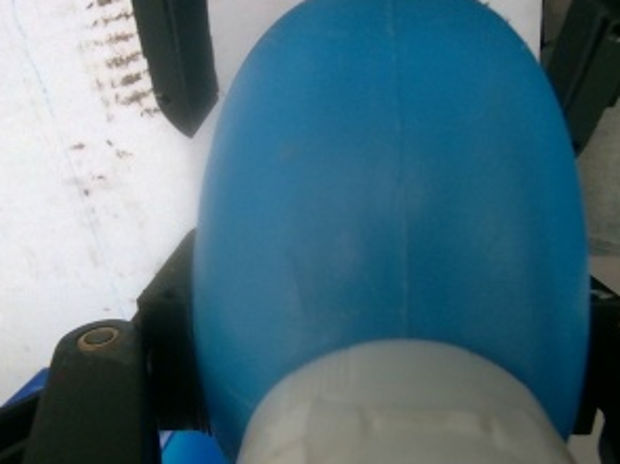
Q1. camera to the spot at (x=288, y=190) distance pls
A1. 0.068 metres.

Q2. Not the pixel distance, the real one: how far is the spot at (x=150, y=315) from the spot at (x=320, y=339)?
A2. 0.033 metres.

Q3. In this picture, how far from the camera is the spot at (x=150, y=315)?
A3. 0.080 metres.

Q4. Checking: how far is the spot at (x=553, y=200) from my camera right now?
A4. 0.068 metres.

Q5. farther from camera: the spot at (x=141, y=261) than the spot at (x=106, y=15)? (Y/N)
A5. Y.

